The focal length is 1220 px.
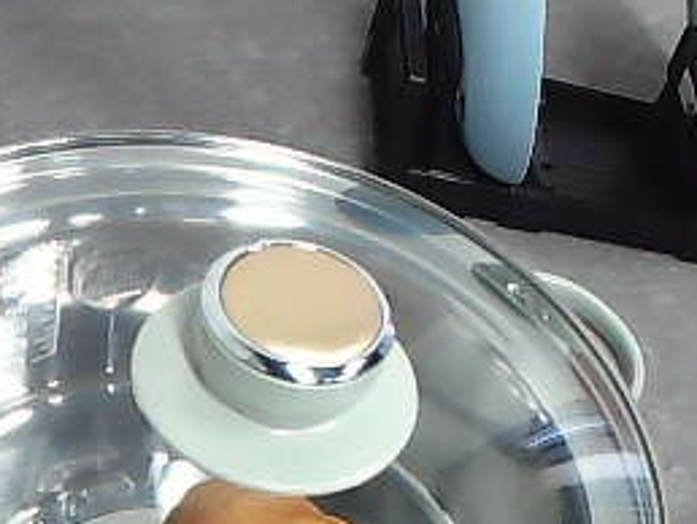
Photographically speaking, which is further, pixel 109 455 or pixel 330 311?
pixel 109 455

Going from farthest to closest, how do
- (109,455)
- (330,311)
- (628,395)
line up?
(109,455) > (628,395) > (330,311)

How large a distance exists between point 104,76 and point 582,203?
25.0 cm

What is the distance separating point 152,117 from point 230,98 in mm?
46

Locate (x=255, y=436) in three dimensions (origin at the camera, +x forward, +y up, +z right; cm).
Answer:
(29.7, -4.2, -2.2)

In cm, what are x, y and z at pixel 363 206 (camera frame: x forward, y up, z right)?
(41.8, 1.8, 0.5)

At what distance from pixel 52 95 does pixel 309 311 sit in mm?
378

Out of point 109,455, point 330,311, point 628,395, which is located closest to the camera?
point 330,311

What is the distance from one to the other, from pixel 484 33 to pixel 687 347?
19.4 centimetres

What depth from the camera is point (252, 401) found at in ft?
0.960

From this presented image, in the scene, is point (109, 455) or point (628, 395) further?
point (109, 455)

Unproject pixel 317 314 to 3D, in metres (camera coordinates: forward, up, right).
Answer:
(0.296, -0.013, -0.007)

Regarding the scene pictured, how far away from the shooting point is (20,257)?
1.272 ft

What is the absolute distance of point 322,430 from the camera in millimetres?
299

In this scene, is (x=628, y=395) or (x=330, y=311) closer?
(x=330, y=311)

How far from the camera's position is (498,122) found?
1.906 feet

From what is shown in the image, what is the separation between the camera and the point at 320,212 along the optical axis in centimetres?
41.8

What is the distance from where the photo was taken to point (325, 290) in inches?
11.89

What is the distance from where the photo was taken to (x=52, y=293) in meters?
0.398

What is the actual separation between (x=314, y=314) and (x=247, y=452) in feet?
0.119

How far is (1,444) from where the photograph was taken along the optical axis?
40.3 centimetres

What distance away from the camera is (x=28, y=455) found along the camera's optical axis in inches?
16.30

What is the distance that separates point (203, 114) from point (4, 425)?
28.8cm
